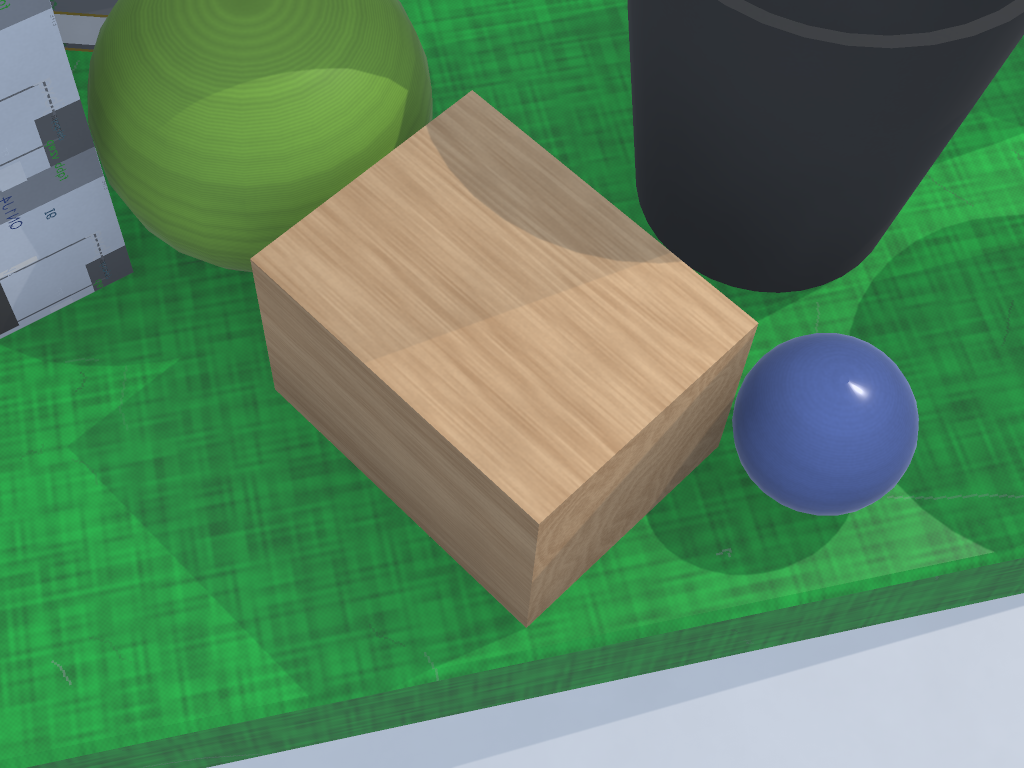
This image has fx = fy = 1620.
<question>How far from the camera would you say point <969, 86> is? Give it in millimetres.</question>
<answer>320 millimetres.</answer>
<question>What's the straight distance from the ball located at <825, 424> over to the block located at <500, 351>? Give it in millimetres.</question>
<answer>70 millimetres.</answer>
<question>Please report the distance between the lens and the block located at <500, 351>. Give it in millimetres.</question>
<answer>319 millimetres.</answer>
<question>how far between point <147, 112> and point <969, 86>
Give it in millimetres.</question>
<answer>167 millimetres.</answer>
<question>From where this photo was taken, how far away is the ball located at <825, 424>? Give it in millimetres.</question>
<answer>334 millimetres.</answer>
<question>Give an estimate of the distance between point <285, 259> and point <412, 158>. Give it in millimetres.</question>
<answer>36 millimetres.</answer>
